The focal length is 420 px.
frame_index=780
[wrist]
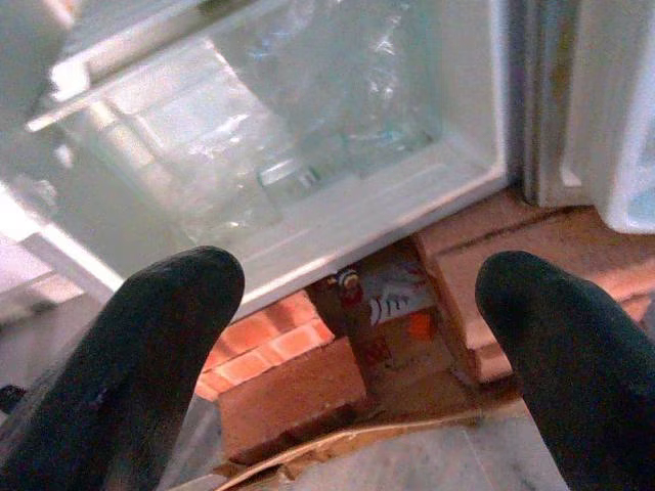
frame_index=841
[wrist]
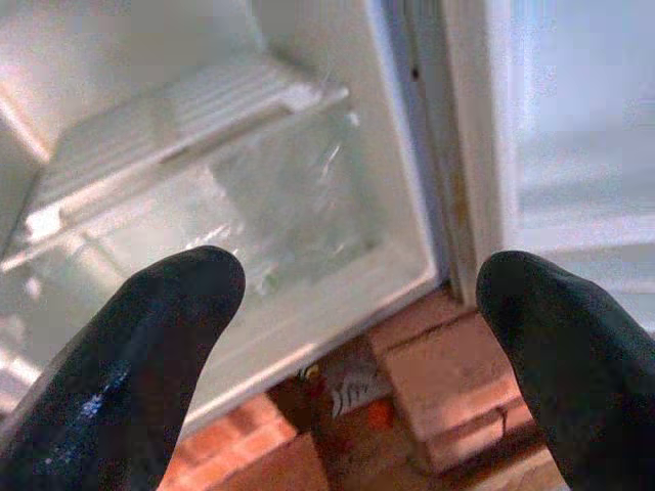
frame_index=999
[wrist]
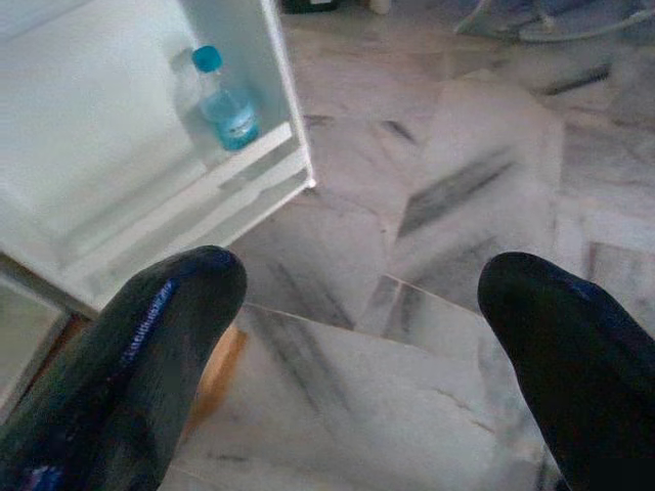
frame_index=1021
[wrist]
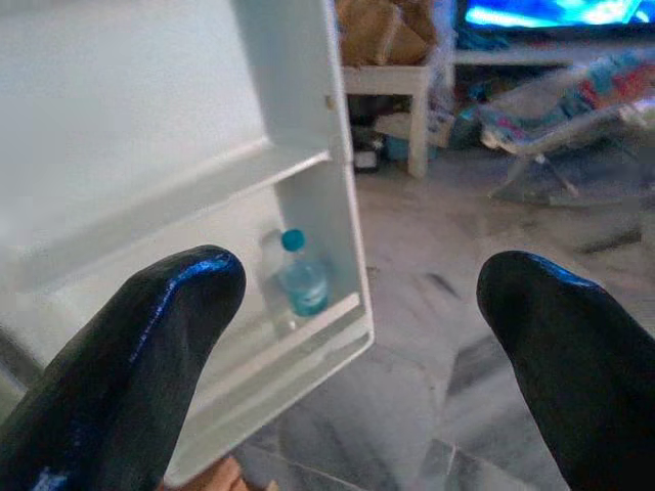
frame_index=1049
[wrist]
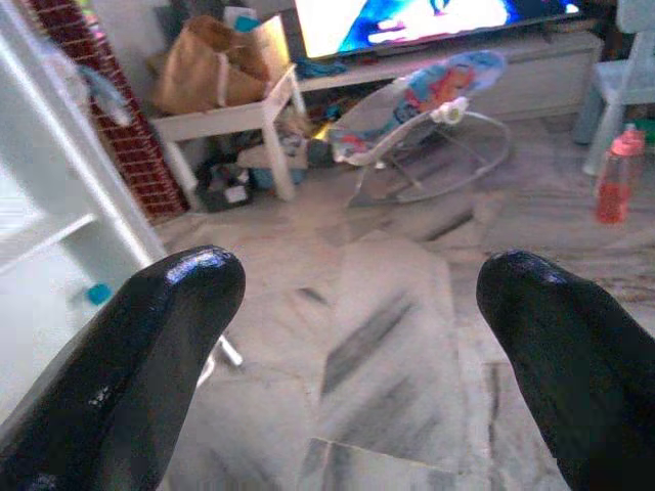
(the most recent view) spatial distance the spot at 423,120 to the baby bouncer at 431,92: 0.318 meters
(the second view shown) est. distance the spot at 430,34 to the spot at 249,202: 0.268 meters
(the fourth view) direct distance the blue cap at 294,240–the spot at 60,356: 0.490 meters
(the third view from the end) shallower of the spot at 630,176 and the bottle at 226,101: the bottle at 226,101
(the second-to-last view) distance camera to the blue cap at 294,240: 0.551 meters
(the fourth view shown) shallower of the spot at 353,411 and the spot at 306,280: the spot at 306,280
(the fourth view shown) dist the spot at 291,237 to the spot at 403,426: 0.550 meters
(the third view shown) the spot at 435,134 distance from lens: 1.079 meters
